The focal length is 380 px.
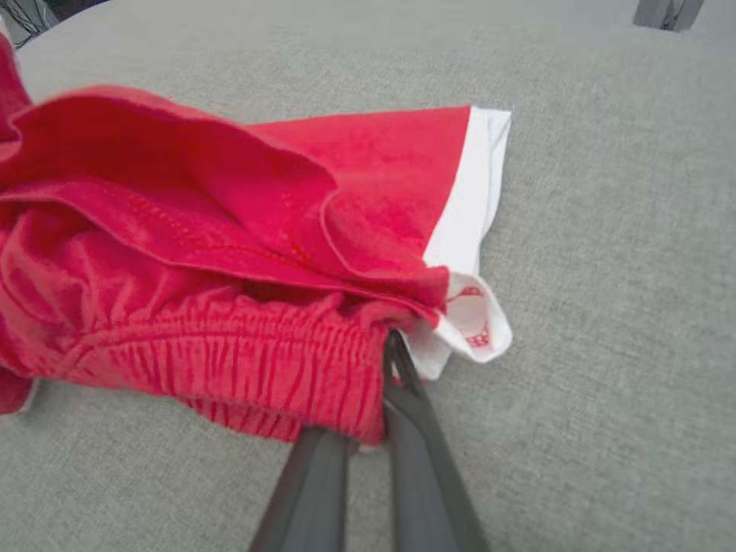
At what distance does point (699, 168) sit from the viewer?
0.158 metres

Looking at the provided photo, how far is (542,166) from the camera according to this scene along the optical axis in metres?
0.169

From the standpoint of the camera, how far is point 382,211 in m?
0.134

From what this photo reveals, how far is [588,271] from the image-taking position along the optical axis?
136 mm

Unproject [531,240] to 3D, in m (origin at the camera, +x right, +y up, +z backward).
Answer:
(0.063, 0.014, -0.147)

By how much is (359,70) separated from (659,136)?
164mm

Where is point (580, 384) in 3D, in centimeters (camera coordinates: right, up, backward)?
(6.6, -3.4, -11.5)

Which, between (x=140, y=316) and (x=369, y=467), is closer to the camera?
(x=140, y=316)

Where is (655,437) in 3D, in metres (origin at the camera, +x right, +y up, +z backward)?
(0.082, -0.046, -0.104)

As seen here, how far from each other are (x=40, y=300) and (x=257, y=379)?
0.065m

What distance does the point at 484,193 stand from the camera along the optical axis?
14.0 centimetres

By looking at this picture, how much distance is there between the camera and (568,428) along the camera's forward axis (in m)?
0.108

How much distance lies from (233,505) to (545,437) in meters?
0.099

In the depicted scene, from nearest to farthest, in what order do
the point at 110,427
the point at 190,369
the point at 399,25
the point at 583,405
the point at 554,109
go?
the point at 190,369, the point at 583,405, the point at 110,427, the point at 554,109, the point at 399,25

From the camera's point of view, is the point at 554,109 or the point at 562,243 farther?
the point at 554,109

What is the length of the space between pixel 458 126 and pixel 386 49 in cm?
13.1

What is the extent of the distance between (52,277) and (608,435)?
0.512ft

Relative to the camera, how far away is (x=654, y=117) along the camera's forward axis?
181mm

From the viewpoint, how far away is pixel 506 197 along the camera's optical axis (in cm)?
16.2

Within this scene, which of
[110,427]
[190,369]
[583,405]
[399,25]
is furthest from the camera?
[399,25]

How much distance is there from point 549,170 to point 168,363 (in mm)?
163

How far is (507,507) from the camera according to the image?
0.330 ft
